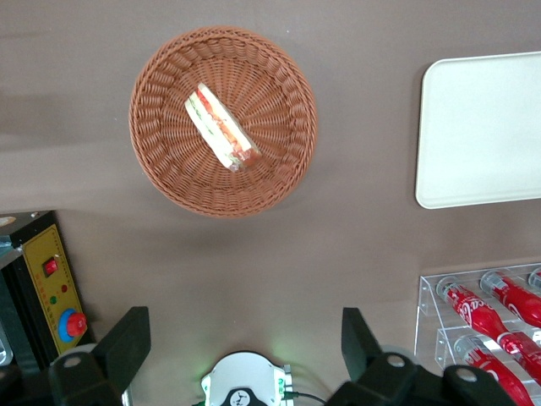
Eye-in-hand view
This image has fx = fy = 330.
Prompt: How far is the basket located at x=169, y=169 located from the spot at x=64, y=89?
Response: about 20.8 cm

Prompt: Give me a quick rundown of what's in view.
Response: A round wicker basket with a wrapped sandwich sits near the top, with a white rectangular tray to its right. Red bottles lie in a clear container at lower right, and a black and yellow control box with a red button is at lower left. Dark gripper fingers and a white device show along the bottom edge.

Prompt: The basket located at x=169, y=169: less than 90 cm from camera? Return a boolean.
Response: true

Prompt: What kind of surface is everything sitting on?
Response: It's all on a plain, smooth grey-brown surface.

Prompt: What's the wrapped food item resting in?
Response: It's resting in the round woven wicker basket.

Prompt: Calculate the distance from the sandwich located at x=222, y=126 to the tray located at x=481, y=126.
Response: about 47.4 cm

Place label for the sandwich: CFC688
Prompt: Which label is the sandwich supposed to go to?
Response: Label CFC688

